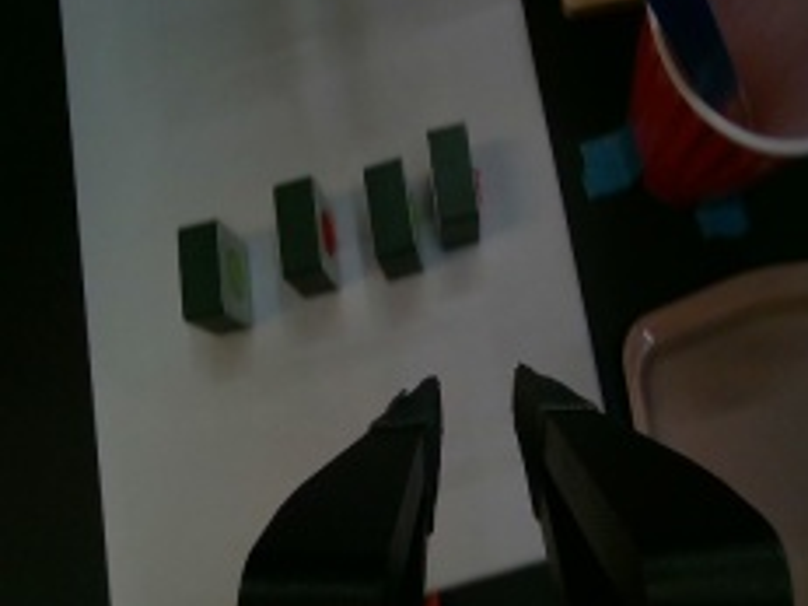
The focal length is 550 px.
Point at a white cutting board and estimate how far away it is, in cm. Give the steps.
Location: (211, 68)
Edge pixels: (84, 283), (569, 243)
Size in pixels = √((569 − 84)² + (283 − 243)²) = 487 px
True size ≈ 27.9 cm
Distance from the camera = focal length × true size ÷ size in pixels = 550 × 27.9 ÷ 487 = 31.5 cm
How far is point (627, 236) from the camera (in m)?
0.298
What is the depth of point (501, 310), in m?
0.297
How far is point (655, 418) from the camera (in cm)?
28.2
